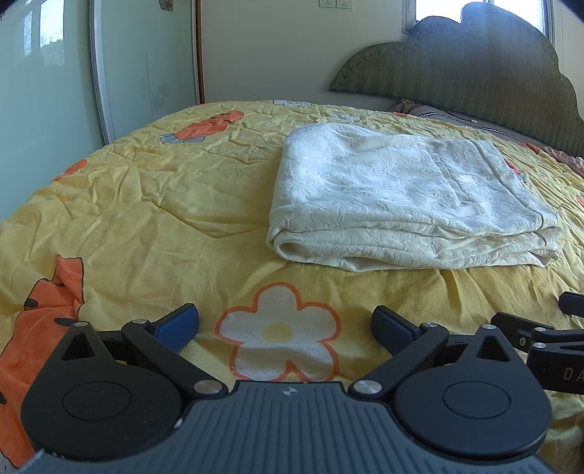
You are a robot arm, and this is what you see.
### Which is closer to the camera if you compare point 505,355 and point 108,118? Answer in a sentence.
Point 505,355 sits closer.

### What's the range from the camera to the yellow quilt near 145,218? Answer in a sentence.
I'd estimate 221 millimeters.

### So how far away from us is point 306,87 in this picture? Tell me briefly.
About 1320 millimeters.

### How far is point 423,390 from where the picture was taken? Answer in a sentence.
The depth is 56 millimeters.

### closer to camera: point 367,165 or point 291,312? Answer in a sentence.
Point 291,312 is the nearer one.

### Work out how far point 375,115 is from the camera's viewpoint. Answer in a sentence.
The depth is 627 millimeters.

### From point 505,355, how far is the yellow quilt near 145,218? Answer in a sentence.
It comes to 263 millimeters.

